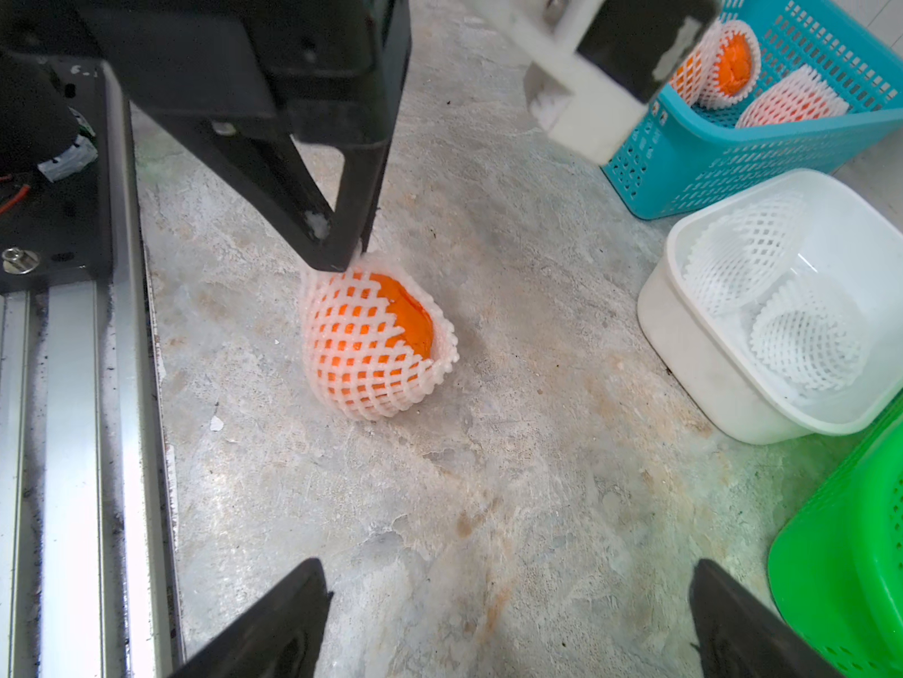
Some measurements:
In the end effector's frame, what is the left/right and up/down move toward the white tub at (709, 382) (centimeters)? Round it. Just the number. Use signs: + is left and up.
(-14, -4)
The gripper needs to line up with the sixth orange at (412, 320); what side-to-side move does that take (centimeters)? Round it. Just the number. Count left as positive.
5
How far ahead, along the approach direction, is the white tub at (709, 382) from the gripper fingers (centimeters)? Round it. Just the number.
17
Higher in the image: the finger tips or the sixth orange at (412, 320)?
The sixth orange at (412, 320).
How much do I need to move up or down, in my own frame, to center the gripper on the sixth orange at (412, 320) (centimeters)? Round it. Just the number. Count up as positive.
2
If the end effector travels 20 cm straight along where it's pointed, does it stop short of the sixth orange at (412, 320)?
No.
